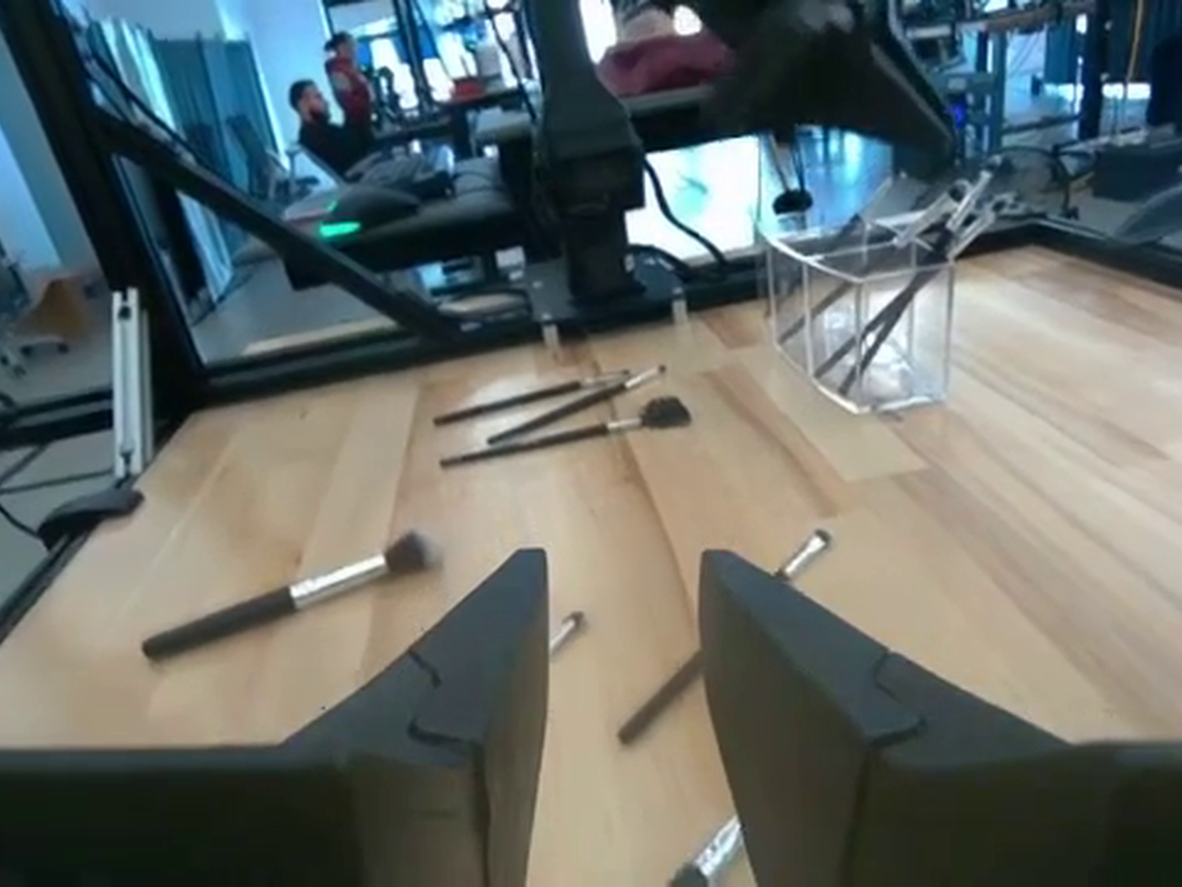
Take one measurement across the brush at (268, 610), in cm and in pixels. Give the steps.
True size ≈ 13.6 cm
Opposite edges: (149, 659), (432, 544)
Size in the image = sqrt((432 - 149)^2 + (659 - 544)^2) = 305 px
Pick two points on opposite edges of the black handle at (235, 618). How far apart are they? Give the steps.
True size ≈ 6.7 cm
Opposite edges: (146, 652), (292, 598)
Size in the image = sqrt((292 - 146)^2 + (652 - 598)^2) = 156 px
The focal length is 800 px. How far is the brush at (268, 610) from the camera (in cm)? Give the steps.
Distance = focal length * true size / size in the image = 800 * 13.6 / 305 = 35.7 cm
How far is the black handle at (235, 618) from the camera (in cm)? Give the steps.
Distance = focal length * true size / size in the image = 800 * 6.7 / 156 = 34.4 cm
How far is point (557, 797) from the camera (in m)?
0.254
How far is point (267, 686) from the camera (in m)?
0.328
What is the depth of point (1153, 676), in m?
0.254
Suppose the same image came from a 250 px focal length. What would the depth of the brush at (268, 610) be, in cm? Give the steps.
Distance = focal length * true size / size in the image = 250 * 13.6 / 305 = 11.1 cm
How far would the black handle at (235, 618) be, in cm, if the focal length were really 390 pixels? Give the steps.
Distance = focal length * true size / size in the image = 390 * 6.7 / 156 = 16.8 cm
